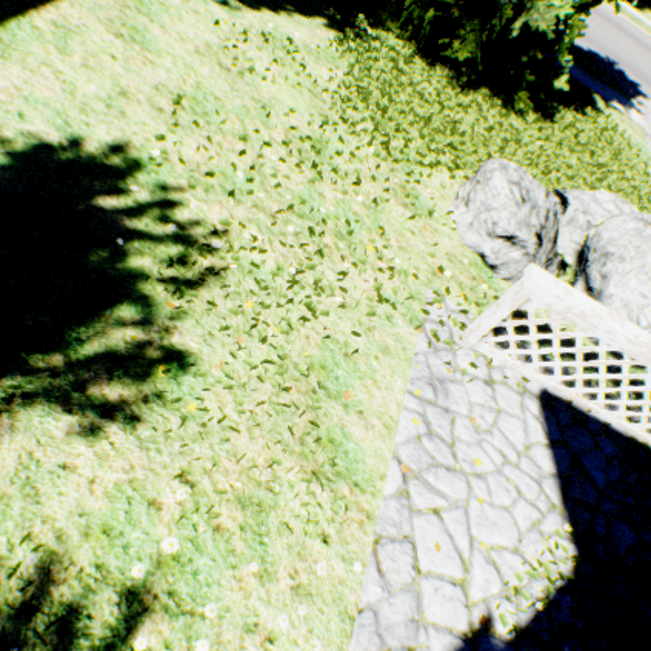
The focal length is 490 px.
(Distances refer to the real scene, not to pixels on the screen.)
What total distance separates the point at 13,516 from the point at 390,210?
5.11 meters

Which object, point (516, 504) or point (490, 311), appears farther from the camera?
point (490, 311)

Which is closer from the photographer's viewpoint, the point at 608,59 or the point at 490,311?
the point at 490,311

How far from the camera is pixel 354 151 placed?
6.80 metres

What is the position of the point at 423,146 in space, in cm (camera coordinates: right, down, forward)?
(147, -266, 757)

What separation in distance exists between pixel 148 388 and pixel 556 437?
415cm

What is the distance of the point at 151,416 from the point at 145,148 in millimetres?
2998

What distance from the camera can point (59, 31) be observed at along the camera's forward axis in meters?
5.65

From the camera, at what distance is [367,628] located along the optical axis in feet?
10.8

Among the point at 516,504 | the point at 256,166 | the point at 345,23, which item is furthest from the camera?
the point at 345,23

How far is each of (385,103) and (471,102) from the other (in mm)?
2429

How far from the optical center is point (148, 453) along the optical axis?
3.39m

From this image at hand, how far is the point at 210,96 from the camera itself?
614cm

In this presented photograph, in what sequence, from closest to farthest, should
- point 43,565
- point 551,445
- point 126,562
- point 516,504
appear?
point 43,565, point 126,562, point 516,504, point 551,445

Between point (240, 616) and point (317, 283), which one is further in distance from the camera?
point (317, 283)

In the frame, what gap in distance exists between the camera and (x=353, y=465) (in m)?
4.00

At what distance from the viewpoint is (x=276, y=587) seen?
127 inches

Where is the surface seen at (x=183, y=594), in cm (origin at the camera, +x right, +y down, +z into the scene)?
(-89, 168, 297)

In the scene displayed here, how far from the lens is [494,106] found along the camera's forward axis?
967cm

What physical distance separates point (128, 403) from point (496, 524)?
3.24m

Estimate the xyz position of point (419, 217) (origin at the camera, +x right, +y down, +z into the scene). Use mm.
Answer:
(1217, -1390, 6527)

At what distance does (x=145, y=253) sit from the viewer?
4.38m

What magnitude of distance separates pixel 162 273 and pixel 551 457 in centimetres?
422
